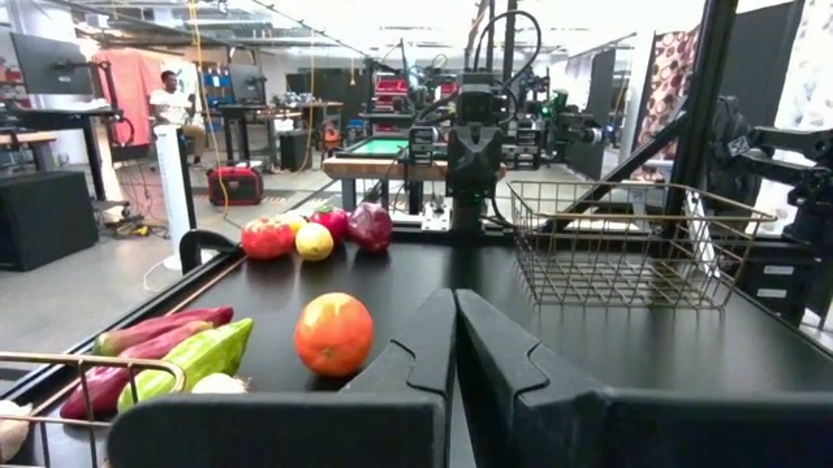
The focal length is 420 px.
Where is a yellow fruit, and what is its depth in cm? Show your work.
Position in the image: (314, 239)
Opposite edges: (296, 242), (333, 242)
Size in the image = 333 - 296 = 37 px
Physical size ~ 5.7 cm
Distance = focal length * physical size / size in the image = 420 * 5.7 / 37 = 64.7 cm
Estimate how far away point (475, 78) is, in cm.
61.3
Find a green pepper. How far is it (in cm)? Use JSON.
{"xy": [206, 355], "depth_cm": 34.6}
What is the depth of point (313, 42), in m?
4.999
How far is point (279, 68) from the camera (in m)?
5.148
